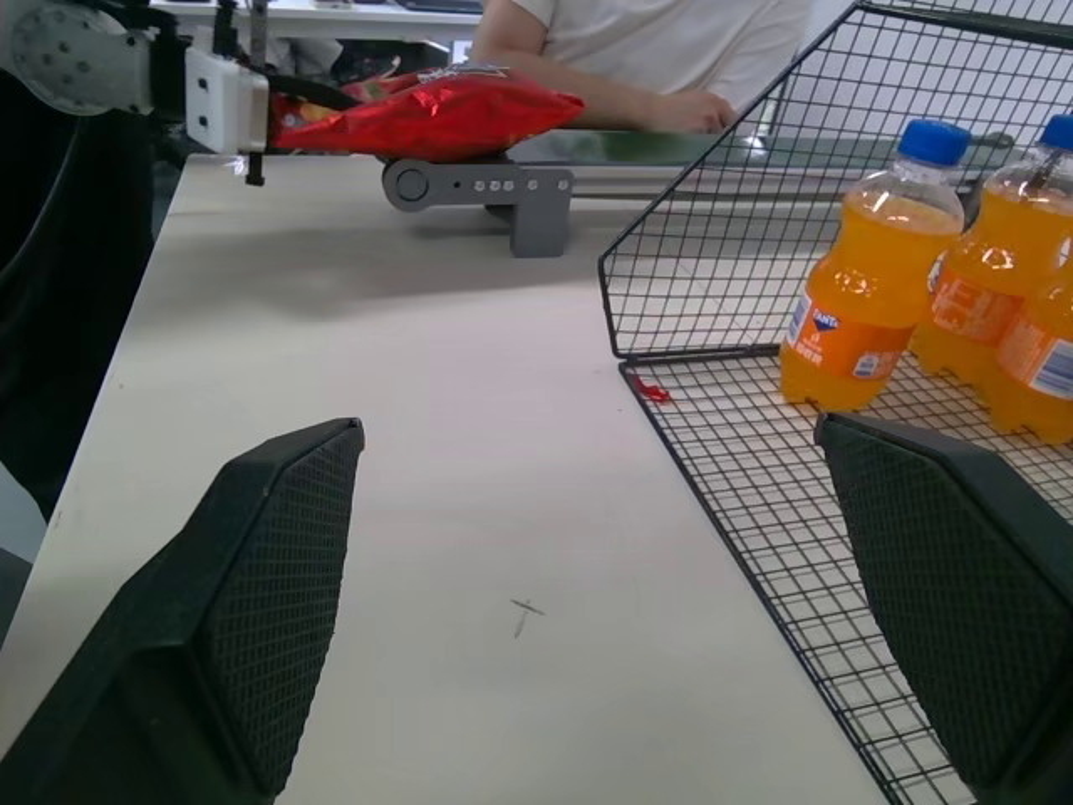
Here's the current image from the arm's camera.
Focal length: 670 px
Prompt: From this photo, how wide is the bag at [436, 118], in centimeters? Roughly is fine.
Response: 6 centimeters

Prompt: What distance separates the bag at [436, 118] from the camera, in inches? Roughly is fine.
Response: 18 inches

